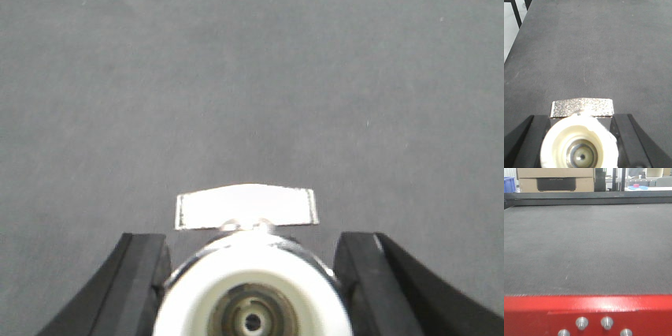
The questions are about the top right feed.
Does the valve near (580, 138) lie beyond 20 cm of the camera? no
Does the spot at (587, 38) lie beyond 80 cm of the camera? no
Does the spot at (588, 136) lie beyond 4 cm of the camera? yes
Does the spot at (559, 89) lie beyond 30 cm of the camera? yes
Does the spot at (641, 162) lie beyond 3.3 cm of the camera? yes
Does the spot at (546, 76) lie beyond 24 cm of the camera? yes
